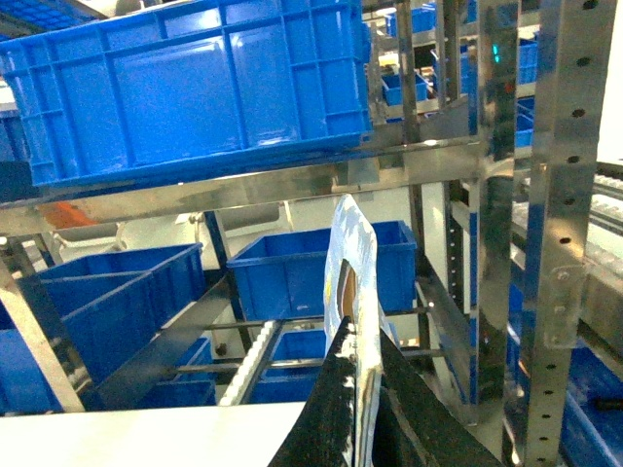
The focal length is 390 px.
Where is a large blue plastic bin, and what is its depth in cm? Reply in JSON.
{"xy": [215, 88], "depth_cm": 42.8}
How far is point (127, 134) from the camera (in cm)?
45.3
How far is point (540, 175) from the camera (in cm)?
44.6
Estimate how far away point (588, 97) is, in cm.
39.6
